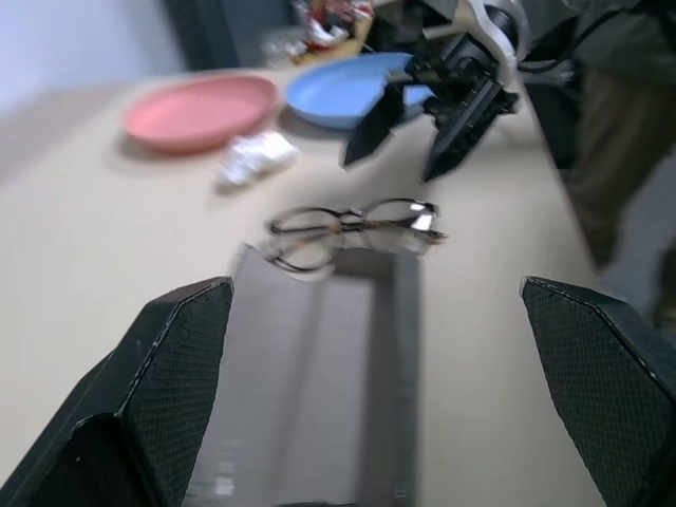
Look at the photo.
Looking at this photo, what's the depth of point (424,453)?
I'd say 195 mm.
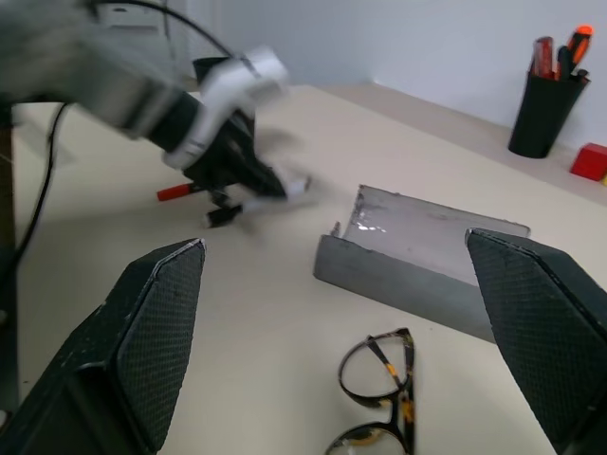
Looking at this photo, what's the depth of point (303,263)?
I'd say 321 mm.
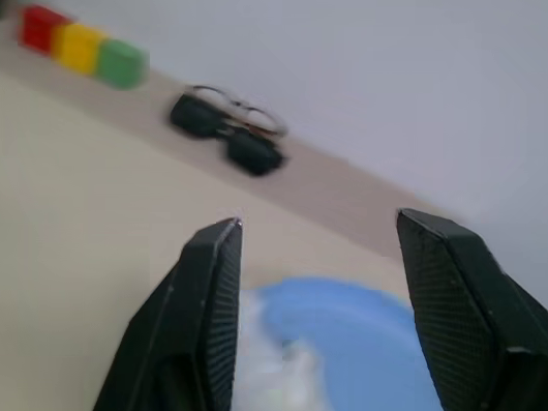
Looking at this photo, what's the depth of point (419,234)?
I'd say 88 mm.
